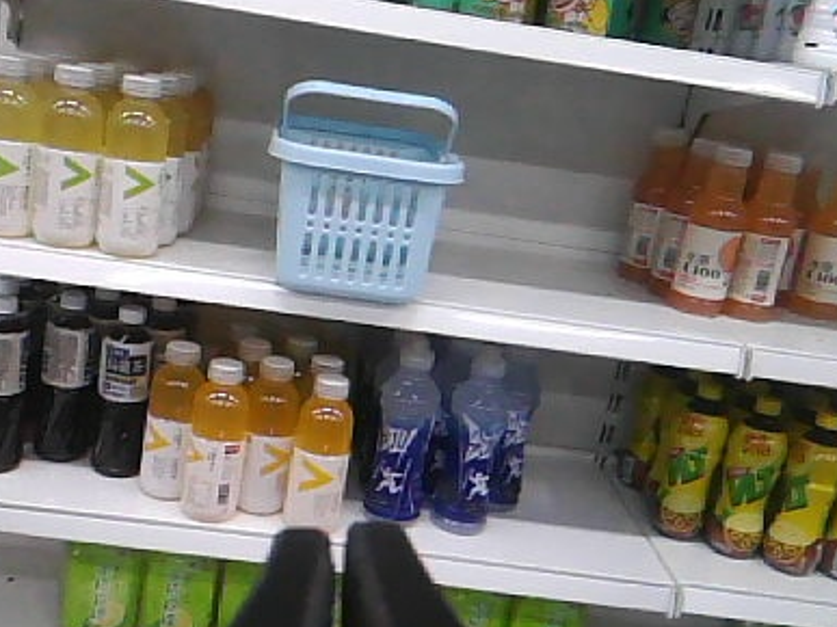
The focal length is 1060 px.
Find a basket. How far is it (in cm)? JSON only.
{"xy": [362, 191], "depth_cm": 105.4}
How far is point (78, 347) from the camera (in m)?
1.270
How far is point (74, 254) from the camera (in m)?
1.109
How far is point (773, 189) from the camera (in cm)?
123.9
